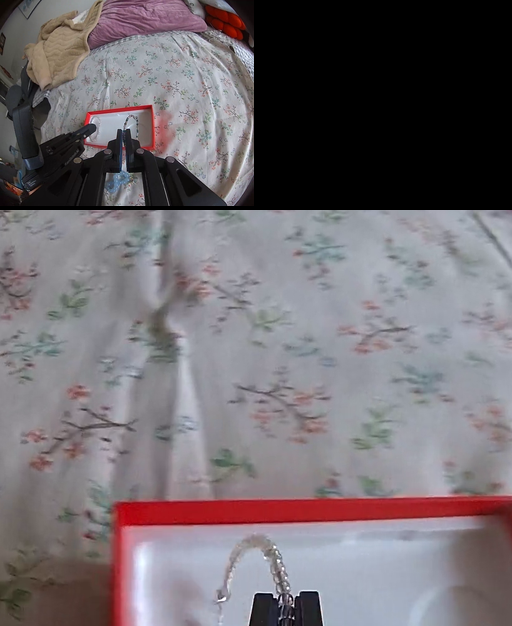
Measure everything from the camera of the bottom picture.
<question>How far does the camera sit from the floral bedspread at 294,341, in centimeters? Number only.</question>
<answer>30.0</answer>
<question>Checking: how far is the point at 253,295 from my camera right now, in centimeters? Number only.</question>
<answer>30.6</answer>
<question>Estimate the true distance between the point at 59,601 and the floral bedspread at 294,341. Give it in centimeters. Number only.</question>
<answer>21.0</answer>
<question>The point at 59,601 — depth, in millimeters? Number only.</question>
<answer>170</answer>
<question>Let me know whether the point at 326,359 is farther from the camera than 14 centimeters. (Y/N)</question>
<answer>Y</answer>
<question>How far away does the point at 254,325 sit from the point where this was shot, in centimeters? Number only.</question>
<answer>29.7</answer>
